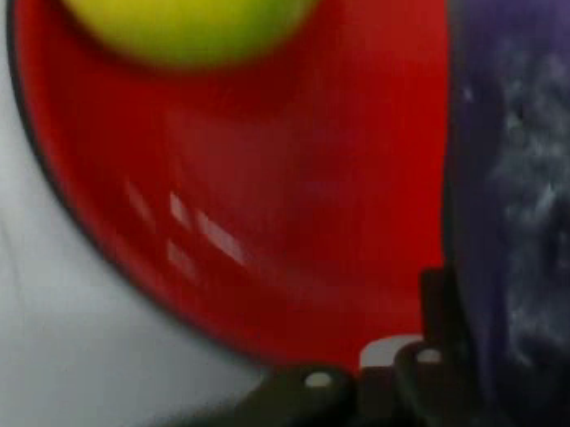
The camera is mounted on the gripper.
depth of point x=552, y=30
Reply in plain English.
The range from the camera to point x=552, y=30 is 15.8 centimeters.

Is point x=303, y=40 less than 20 centimeters away from where the picture was taken? Return a boolean.
false

In this picture, how far from the camera is point x=400, y=318? Reply in plain English.
Looking through the camera, point x=400, y=318 is about 28.3 centimeters away.

Compare the depth of point x=564, y=203 and point x=143, y=193. Which is farther? Reply in plain English.
Of the two, point x=564, y=203 and point x=143, y=193, the farther is point x=143, y=193.

what's the real distance point x=143, y=193 to point x=564, y=203
Reply in plain English.
A string stretched from point x=143, y=193 to point x=564, y=203 would measure 17.2 centimeters.

Could you estimate how far point x=126, y=249 is from the camera? Reply in plain English.
The estimated depth of point x=126, y=249 from the camera is 28.4 centimeters.

Guess how far point x=235, y=136 is from the lens. Reply in plain English.
The picture puts point x=235, y=136 at a depth of 30.3 centimeters.

